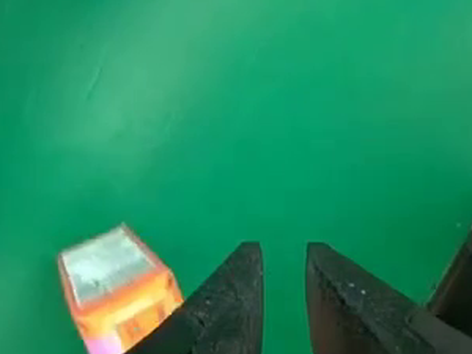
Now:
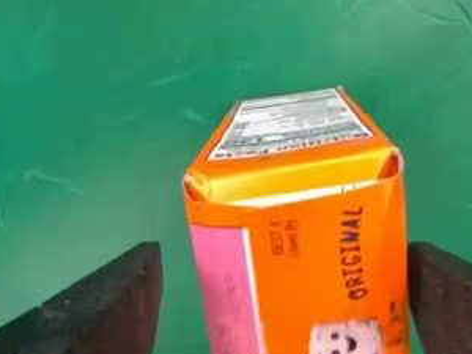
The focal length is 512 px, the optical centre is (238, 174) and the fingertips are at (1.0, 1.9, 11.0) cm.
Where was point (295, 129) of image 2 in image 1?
[112, 271]
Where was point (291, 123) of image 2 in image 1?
[107, 266]
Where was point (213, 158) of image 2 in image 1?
[79, 303]
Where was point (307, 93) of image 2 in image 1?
[103, 237]
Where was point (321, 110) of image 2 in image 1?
[121, 252]
